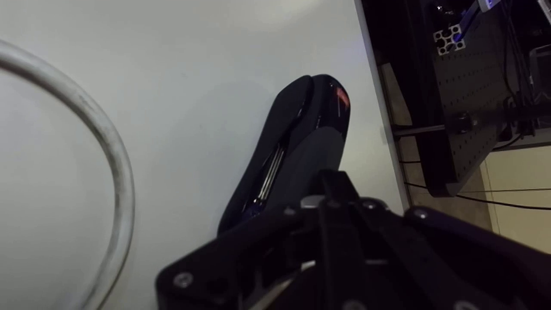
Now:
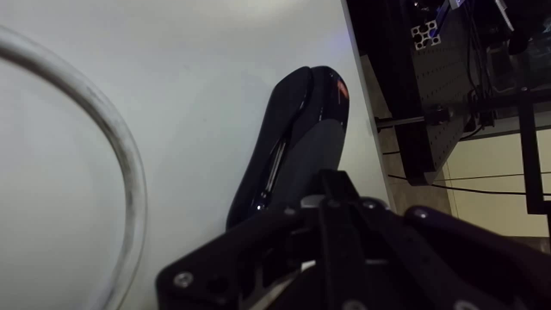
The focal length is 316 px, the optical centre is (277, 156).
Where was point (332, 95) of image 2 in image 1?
[331, 103]
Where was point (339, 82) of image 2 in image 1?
[339, 90]
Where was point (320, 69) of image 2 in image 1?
[320, 77]
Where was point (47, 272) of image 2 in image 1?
[34, 267]
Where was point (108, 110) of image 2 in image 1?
[99, 117]
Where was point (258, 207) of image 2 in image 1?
[251, 214]
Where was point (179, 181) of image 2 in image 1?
[170, 185]
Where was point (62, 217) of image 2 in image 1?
[51, 216]
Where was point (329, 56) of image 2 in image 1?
[341, 64]
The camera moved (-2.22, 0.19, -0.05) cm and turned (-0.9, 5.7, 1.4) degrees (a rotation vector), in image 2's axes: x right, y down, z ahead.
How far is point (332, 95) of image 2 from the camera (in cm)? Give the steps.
In image 1: (331, 103)
Lens distortion: small
Without the rotation = (331, 103) rotated by (0.9, -5.7, -1.4) degrees = (298, 98)
Disparity in x = 298 - 332 = -34 px
Pixels from centre = 298 - 277 = 21 px
Depth = (focal length * move right - pixels from centre * move ahead) / disparity = (316 * (-2.22) - 21 * (-0.05)) / (-34) = (-701.52 - (-1.05)) / (-34) = -700.47 / (-34) = 20.6 cm
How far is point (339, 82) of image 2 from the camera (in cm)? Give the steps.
In image 1: (339, 90)
Lens distortion: small
Without the rotation = (339, 90) rotated by (0.9, -5.7, -1.4) degrees = (305, 85)
Disparity in x = 305 - 339 = -34 px
Pixels from centre = 305 - 277 = 28 px
Depth = (focal length * move right - pixels from centre * move ahead) / disparity = (316 * (-2.22) - 28 * (-0.05)) / (-34) = (-701.52 - (-1.4)) / (-34) = -700.12 / (-34) = 20.6 cm
